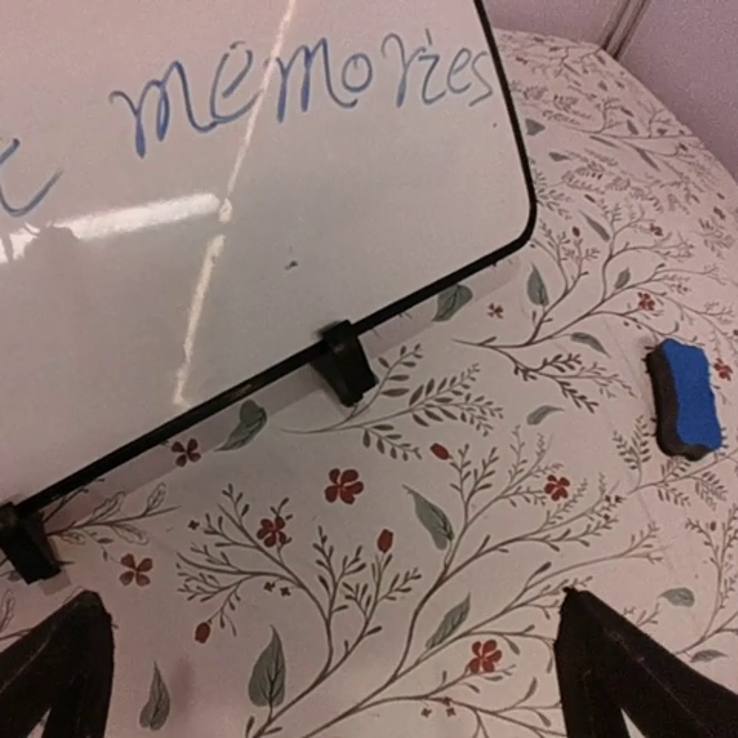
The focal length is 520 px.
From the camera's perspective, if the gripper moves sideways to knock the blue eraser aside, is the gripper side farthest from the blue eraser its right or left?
left

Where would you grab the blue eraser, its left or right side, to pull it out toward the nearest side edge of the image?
right

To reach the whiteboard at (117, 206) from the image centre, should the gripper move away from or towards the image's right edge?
away from

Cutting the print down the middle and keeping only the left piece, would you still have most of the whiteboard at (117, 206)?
yes

